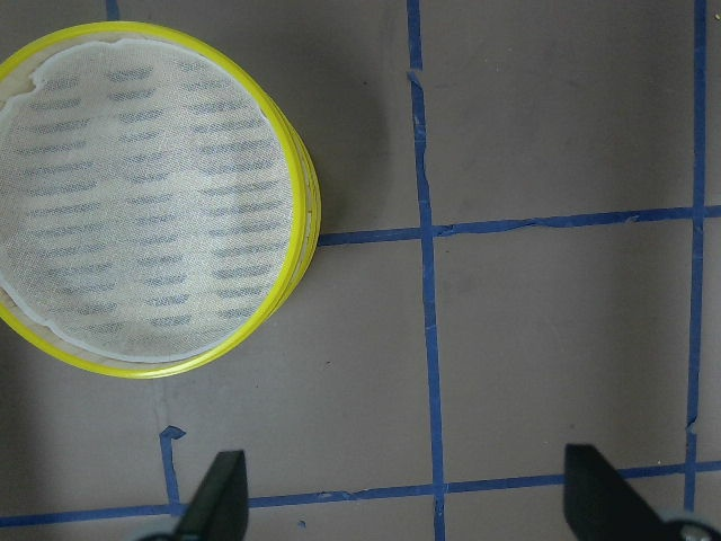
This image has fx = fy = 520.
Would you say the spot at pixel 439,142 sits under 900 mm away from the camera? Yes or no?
Yes.
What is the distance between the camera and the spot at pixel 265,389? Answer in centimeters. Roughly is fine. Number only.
47
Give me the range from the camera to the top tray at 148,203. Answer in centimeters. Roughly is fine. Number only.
35
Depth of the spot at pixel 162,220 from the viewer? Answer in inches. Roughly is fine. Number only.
14
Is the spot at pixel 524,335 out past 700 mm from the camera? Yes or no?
No.
